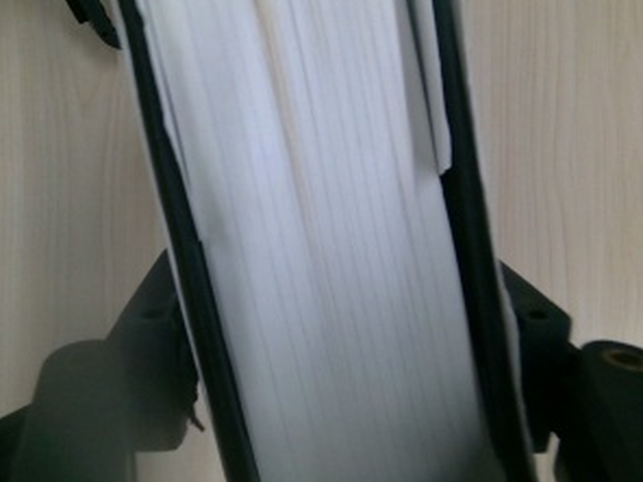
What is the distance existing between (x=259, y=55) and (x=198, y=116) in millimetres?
13

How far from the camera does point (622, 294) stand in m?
0.330

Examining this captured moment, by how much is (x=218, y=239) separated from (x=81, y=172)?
20.8 centimetres

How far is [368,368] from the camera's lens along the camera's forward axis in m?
0.080

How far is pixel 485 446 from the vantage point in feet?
0.272

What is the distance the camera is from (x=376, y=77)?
0.076 metres

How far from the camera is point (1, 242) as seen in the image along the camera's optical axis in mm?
234

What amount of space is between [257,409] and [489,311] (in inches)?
1.66

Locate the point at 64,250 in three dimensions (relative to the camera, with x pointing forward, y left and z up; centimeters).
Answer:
(24.2, 13.9, -0.5)

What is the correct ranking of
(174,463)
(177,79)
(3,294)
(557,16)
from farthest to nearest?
1. (557,16)
2. (174,463)
3. (3,294)
4. (177,79)

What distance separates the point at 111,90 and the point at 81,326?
0.131 m

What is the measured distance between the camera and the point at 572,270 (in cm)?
32.1

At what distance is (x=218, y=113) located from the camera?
0.073 m

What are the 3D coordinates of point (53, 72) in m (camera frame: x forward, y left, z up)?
(0.244, 0.146, 0.091)

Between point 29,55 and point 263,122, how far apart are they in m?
0.237

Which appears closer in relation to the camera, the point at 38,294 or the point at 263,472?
the point at 263,472

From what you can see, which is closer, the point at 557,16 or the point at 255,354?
the point at 255,354

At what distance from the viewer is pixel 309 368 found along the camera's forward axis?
79 millimetres

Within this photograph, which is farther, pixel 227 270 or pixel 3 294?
pixel 3 294

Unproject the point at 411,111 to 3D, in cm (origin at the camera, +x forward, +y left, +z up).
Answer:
(7.7, -1.4, 2.1)

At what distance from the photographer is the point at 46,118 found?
0.242 meters

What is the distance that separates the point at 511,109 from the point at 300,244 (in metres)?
0.280

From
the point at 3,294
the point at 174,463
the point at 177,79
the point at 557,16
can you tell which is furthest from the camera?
the point at 557,16
